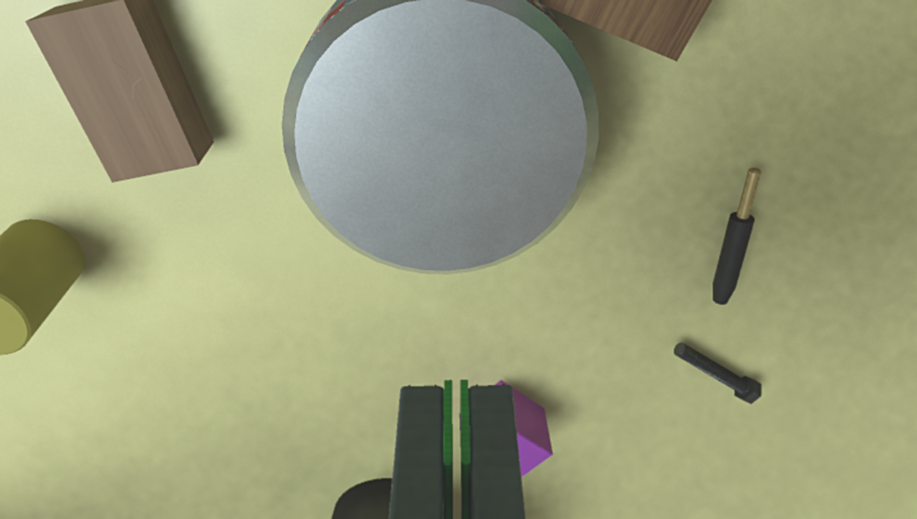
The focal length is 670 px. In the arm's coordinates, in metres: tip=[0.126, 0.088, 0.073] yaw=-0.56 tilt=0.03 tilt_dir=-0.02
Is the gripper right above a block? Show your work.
Block: at (123, 84)
Where the gripper would land: (448, 206)
Gap right in the image ≈ -0.088 m
Gap up in the image ≈ 0.030 m
Image right, in the arm's axes = (cos(yaw), sin(yaw)) = (cos(-0.56), sin(-0.56)) = (0.847, -0.531)
Image up, in the arm's axes = (-sin(yaw), cos(yaw)) = (0.531, 0.847)
Move = gap right × image right + gap up × image up = -0.088 × (0.847, -0.531) + 0.030 × (0.531, 0.847) = (-0.059, 0.072) m
Target = tip + move = (0.126, 0.088) + (-0.059, 0.072) = (0.067, 0.160) m
Distance to move = √((-0.059)² + 0.072²) = 0.093 m
Lined up (within 0.02 m)? 0.093 ≥ 0.02, so no
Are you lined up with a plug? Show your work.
Plug: at (735, 242)
Where the gripper would land: (448, 206)
Gap right in the image ≈ 0.098 m
Gap up in the image ≈ -0.032 m
Image right, in the arm's axes = (cos(yaw), sin(yaw)) = (cos(-0.56), sin(-0.56)) = (0.847, -0.531)
Image up, in the arm's axes = (-sin(yaw), cos(yaw)) = (0.531, 0.847)
Move = gap right × image right + gap up × image up = 0.098 × (0.847, -0.531) + (-0.032) × (0.531, 0.847) = (0.066, -0.079) m
Target = tip + move = (0.126, 0.088) + (0.066, -0.079) = (0.192, 0.009) m
Distance to move = √(0.066² + (-0.079)²) = 0.103 m
Lined up (within 0.02 m)? 0.103 ≥ 0.02, so no
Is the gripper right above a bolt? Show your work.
Bolt: at (720, 373)
Where the gripper would land: (448, 206)
Gap right in the image ≈ 0.106 m
Gap up in the image ≈ -0.093 m
Image right, in the arm's axes = (cos(yaw), sin(yaw)) = (cos(-0.56), sin(-0.56)) = (0.847, -0.531)
Image up, in the arm's axes = (-sin(yaw), cos(yaw)) = (0.531, 0.847)
Move = gap right × image right + gap up × image up = 0.106 × (0.847, -0.531) + (-0.093) × (0.531, 0.847) = (0.040, -0.135) m
Target = tip + move = (0.126, 0.088) + (0.040, -0.135) = (0.166, -0.047) m
Distance to move = √(0.040² + (-0.135)²) = 0.141 m
Lined up (within 0.02 m)? 0.141 ≥ 0.02, so no
